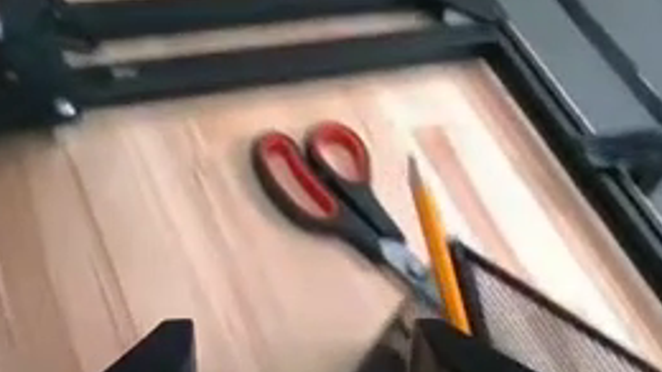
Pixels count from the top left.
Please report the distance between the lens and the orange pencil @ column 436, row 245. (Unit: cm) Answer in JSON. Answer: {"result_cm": 33.5}
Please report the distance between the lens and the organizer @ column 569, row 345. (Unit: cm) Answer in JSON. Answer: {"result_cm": 35.1}
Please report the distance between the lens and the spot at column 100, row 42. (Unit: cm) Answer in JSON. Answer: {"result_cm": 49.4}
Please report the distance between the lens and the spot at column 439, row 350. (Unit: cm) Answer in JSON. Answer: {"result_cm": 9.7}
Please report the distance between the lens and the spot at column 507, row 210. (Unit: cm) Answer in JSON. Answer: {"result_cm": 52.0}
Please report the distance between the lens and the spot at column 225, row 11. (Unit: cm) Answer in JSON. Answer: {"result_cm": 53.2}
